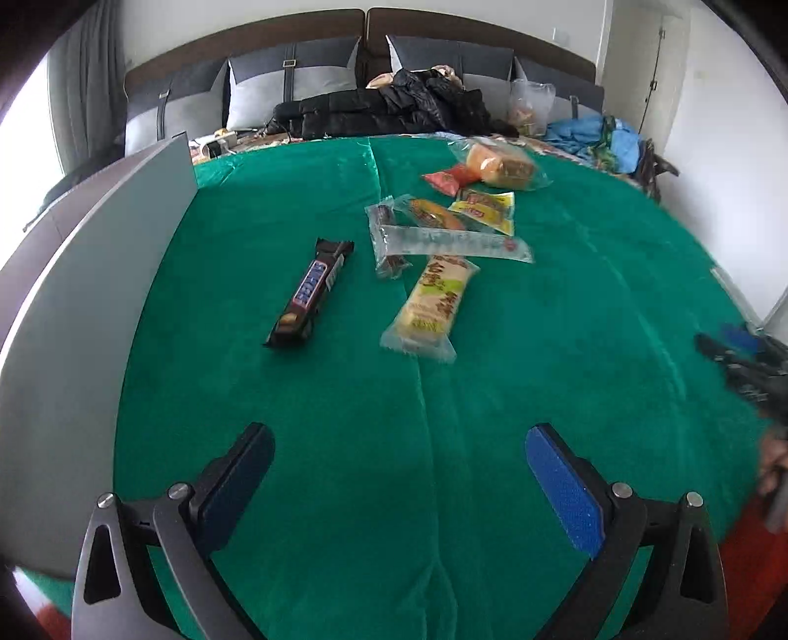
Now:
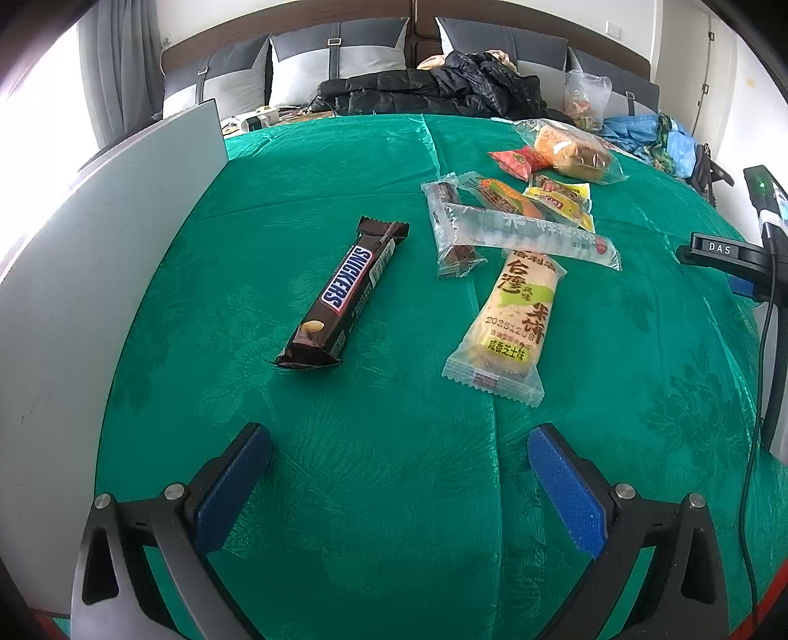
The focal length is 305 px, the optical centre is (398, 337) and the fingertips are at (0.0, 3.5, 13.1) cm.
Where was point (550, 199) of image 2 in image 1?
[473, 210]
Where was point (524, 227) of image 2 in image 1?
[440, 237]
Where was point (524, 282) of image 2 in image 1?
[439, 277]
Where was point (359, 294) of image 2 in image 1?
[319, 296]
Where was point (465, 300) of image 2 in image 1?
[397, 294]
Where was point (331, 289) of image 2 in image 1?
[299, 293]
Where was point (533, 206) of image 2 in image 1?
[456, 218]
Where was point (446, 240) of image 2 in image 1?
[380, 253]
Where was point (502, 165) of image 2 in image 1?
[433, 185]
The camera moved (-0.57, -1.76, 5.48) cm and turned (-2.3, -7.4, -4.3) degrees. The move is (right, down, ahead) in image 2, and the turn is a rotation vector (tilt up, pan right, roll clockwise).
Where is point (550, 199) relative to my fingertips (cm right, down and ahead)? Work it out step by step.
In image 1: (473, 210)
Lens distortion: too large to triangulate
Estimated depth ≈ 21.7 cm
Right of the camera ≈ 13.1 cm
Down from the camera ≈ -11.9 cm
From the fingertips = (right, down, depth) - fingertips = (13.1, -11.9, 21.7) - (0.0, 3.5, 13.1) = (13.1, -15.4, 8.6) cm
Between the fingers? no
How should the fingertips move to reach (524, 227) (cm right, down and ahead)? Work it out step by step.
In image 1: (440, 237)
Lens distortion: too large to triangulate
Estimated depth ≈ 14.7 cm
Right of the camera ≈ 6.8 cm
Down from the camera ≈ -6.0 cm
From the fingertips = (right, down, depth) - fingertips = (6.8, -6.0, 14.7) - (0.0, 3.5, 13.1) = (6.8, -9.5, 1.6) cm
Between the fingers? no
